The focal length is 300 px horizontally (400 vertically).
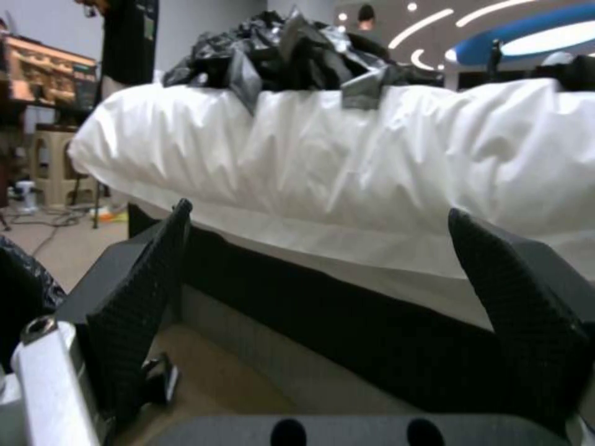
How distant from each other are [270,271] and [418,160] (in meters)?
0.317

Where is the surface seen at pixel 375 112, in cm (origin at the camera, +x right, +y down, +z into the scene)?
(10.8, -11.8, 42.6)

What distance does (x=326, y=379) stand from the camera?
589mm

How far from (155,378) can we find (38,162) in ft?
7.219

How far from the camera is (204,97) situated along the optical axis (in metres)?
0.608

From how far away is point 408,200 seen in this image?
37.9cm

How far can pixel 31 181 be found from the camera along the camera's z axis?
83.42 inches

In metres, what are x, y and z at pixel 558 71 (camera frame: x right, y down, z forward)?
(0.321, -0.142, 0.372)

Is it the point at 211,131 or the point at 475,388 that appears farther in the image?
the point at 211,131

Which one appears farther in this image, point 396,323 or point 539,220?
point 396,323

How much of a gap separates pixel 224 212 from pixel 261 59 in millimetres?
222

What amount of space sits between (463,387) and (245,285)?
40.8cm

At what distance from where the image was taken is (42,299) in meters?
0.359

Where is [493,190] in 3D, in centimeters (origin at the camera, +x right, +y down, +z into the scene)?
(21.8, -2.8, 33.7)

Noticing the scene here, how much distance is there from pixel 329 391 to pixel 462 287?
32.2 cm

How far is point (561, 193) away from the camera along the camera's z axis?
29.8 cm

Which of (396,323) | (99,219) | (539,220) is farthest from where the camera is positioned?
(99,219)

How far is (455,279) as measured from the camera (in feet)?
1.209

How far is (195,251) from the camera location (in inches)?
27.54

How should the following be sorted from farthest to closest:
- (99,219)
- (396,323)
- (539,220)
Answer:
(99,219) > (396,323) > (539,220)

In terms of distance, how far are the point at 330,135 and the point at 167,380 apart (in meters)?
0.556

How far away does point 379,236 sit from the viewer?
0.408m

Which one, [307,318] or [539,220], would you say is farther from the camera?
[307,318]
